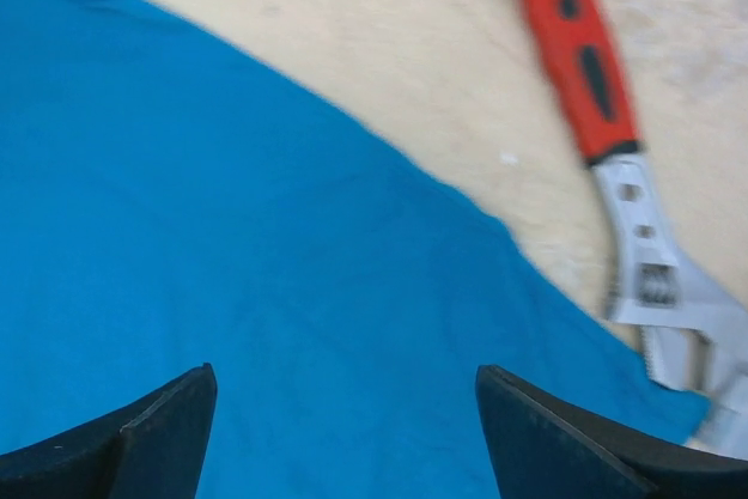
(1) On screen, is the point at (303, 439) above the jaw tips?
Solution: no
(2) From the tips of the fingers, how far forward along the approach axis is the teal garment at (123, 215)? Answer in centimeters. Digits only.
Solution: 12.8
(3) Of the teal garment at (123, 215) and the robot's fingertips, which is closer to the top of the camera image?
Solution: the teal garment at (123, 215)
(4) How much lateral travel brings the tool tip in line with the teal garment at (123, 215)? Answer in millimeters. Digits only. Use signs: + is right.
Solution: -117
